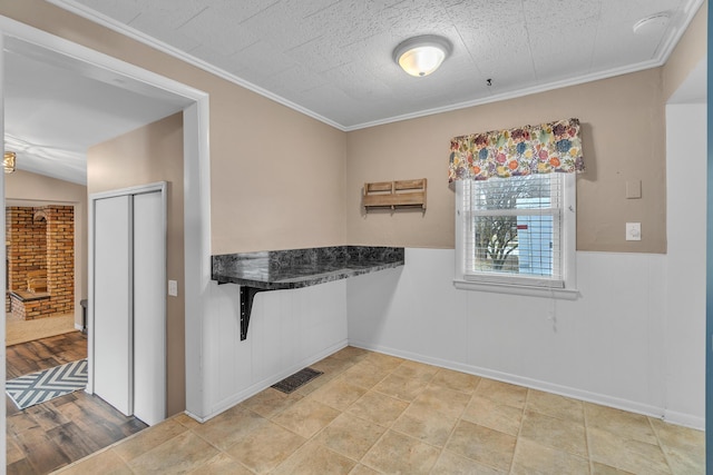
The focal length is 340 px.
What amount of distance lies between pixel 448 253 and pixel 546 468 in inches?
64.6

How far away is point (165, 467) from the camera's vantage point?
182cm

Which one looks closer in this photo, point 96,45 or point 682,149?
point 96,45

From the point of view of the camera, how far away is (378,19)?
5.89 ft

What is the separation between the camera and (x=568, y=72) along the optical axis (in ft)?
7.87

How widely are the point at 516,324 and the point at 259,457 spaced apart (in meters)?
2.07

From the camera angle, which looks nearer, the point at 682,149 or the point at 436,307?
the point at 682,149

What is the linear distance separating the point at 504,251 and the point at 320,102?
1997mm

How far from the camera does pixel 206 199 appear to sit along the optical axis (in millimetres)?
2311

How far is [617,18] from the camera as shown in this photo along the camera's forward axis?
5.85 feet

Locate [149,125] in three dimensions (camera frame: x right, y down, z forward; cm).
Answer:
(-170, -93, 283)

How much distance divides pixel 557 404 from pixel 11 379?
5546 mm

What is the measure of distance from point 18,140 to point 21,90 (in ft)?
5.60

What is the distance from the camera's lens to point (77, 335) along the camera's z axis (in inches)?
212

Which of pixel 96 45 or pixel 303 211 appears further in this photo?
pixel 303 211

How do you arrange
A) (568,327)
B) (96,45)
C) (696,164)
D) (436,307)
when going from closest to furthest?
(96,45) → (696,164) → (568,327) → (436,307)

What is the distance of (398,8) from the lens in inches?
67.1

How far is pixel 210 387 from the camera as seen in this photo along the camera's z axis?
232cm

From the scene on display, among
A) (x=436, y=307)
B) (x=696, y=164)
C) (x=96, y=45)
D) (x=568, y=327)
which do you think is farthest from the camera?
(x=436, y=307)

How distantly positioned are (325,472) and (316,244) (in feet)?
6.26

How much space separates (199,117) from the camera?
2275mm

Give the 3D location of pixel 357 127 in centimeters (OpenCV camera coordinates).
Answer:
(1, -115, 358)

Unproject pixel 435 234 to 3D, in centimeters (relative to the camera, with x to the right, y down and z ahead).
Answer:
(71, -3, 311)
